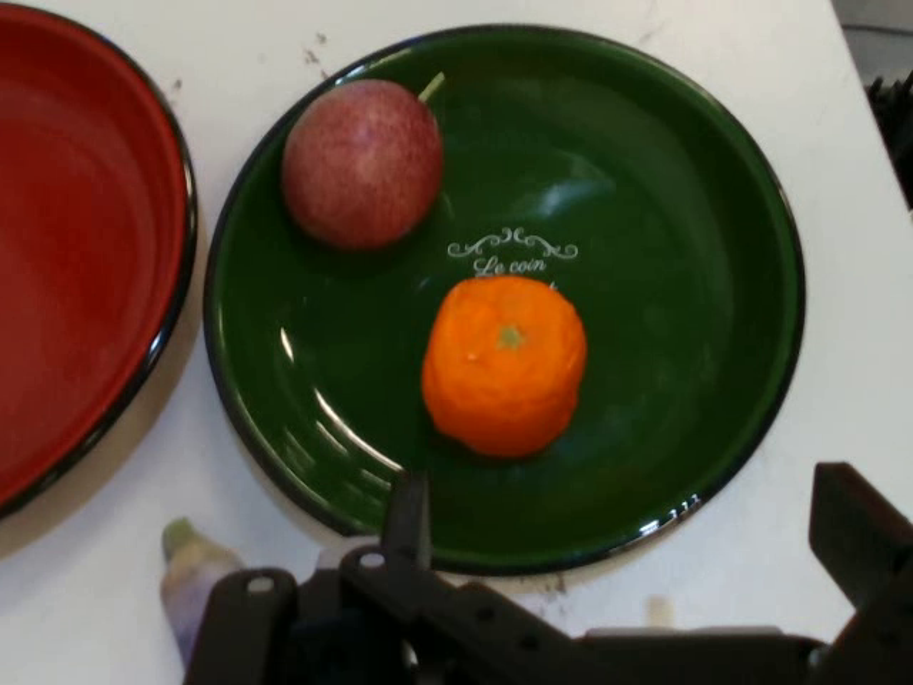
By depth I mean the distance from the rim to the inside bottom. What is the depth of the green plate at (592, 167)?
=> 30 millimeters
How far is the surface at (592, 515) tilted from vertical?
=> 39°
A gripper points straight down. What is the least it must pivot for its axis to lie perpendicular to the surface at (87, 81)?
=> 53°
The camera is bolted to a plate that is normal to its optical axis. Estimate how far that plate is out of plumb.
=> 70°
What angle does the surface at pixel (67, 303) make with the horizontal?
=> 2°
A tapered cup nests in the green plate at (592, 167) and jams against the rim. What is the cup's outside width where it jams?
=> 213 millimeters
